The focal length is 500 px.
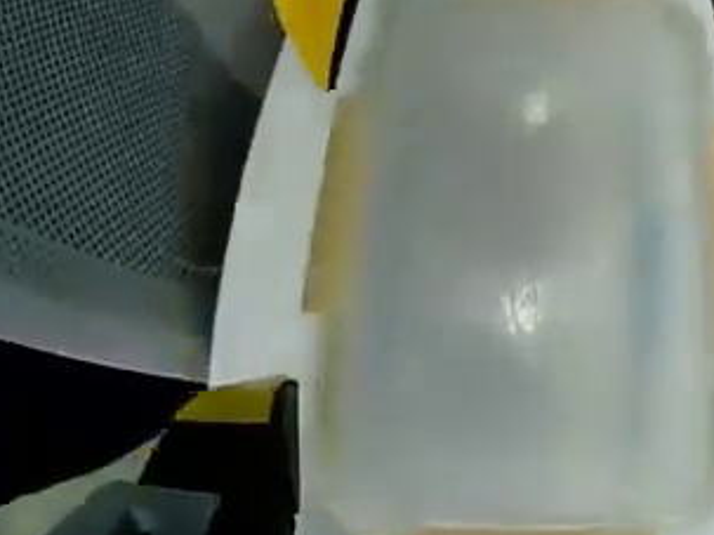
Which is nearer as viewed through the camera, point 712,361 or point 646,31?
point 712,361

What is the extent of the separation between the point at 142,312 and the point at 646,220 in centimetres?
21.2

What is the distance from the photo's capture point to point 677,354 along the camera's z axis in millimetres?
163

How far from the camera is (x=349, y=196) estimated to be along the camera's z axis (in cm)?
21.0

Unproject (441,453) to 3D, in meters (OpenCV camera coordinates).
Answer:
(0.028, 0.072, 0.181)

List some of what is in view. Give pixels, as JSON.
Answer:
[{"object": "chair", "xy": [31, 142]}]

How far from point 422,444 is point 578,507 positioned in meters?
0.06

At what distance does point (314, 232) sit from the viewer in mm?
211

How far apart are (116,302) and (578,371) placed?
182mm

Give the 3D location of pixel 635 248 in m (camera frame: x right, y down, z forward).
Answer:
(0.108, -0.005, 0.175)

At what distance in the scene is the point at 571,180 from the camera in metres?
0.19

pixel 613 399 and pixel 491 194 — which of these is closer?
pixel 613 399

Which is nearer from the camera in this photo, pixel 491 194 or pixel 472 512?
pixel 472 512

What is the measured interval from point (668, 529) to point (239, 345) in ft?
0.62

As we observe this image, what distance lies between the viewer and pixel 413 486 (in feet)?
0.59

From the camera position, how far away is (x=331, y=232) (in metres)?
0.21

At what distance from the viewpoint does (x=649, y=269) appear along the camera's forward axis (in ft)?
0.56

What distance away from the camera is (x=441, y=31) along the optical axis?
8.48 inches
